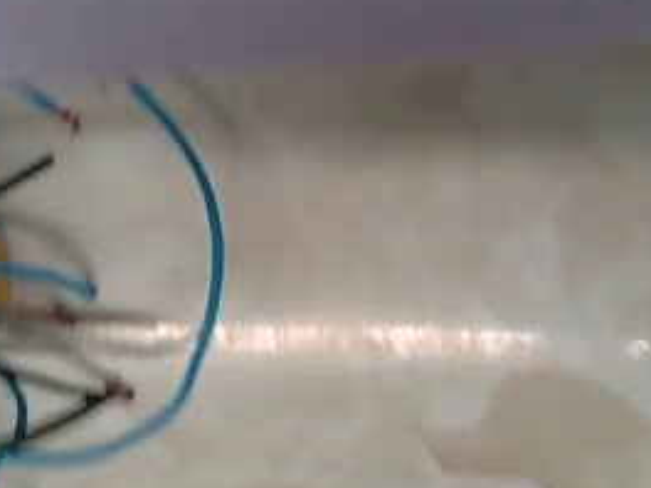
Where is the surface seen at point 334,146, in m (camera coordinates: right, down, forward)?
(0.001, -0.017, 0.167)

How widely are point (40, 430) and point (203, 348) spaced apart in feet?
0.12

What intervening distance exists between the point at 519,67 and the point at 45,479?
11.7 cm

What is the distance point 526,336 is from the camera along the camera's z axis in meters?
0.18

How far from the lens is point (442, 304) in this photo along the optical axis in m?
0.17

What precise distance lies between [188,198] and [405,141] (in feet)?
0.13

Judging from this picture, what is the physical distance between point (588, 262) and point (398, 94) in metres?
0.04

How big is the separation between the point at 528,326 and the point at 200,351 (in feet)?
0.20

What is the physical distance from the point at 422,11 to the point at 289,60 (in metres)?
0.01

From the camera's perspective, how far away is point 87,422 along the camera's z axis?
7.20 inches

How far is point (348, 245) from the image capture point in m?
0.17

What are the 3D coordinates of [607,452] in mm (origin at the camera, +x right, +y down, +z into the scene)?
(52, 39, 183)

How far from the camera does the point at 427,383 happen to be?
0.18 m

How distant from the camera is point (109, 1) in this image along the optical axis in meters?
0.08

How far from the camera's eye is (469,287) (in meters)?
0.17

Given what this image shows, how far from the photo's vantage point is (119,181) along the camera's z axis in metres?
0.17

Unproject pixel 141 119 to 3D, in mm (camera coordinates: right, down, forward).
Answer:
(-32, -21, 166)

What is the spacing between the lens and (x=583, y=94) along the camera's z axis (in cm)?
16.4
